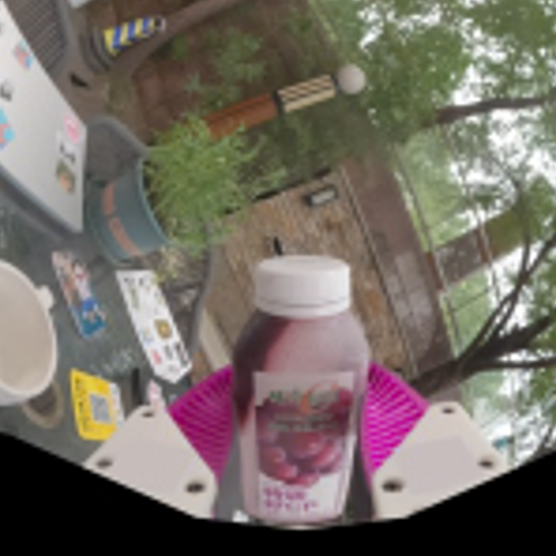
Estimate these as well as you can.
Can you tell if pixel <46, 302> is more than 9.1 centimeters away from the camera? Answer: yes
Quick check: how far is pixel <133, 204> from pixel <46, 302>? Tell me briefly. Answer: They're about 25.0 centimeters apart.
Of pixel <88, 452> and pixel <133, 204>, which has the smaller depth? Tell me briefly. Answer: Pixel <88, 452>, by the look of it.
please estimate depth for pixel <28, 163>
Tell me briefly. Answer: Pixel <28, 163> sits about 28.2 centimeters away.
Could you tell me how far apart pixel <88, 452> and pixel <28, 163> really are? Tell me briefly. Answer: Looks like 32.9 centimeters.
